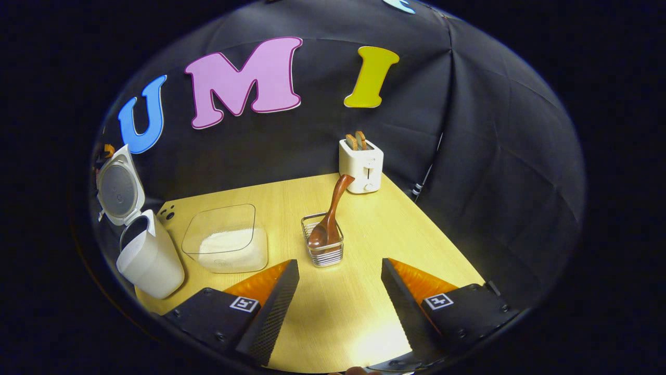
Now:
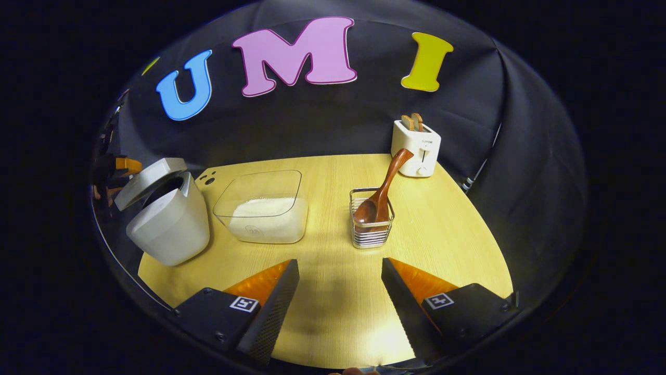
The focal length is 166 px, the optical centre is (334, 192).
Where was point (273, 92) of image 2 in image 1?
[221, 123]
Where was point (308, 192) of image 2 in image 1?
[264, 221]
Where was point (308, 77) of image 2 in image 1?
[254, 106]
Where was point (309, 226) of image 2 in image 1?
[271, 252]
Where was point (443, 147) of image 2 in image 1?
[388, 159]
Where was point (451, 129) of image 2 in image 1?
[395, 141]
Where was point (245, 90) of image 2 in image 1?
[195, 122]
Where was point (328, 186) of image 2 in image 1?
[282, 212]
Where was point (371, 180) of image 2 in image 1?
[322, 202]
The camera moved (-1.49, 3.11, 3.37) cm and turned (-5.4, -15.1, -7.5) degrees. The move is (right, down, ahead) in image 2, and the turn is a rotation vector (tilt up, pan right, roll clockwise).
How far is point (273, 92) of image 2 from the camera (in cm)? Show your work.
Same point in image 1: (221, 123)
Lens distortion: too large to triangulate
Estimated depth ~ 41.6 cm
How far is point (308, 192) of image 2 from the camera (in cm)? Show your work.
Same point in image 1: (264, 221)
Lens distortion: too large to triangulate
Estimated depth ~ 50.9 cm
